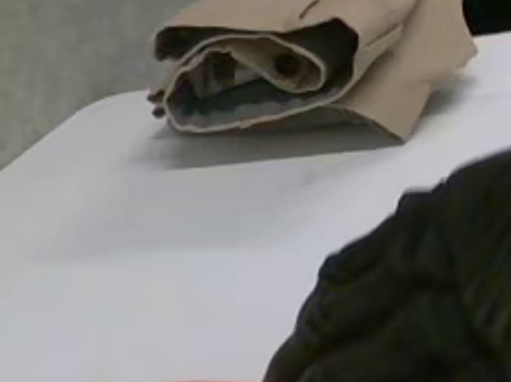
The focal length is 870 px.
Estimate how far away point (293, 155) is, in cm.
65.7
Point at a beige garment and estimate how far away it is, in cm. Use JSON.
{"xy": [348, 25], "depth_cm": 57.6}
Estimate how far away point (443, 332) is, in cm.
22.5
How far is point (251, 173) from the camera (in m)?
0.654
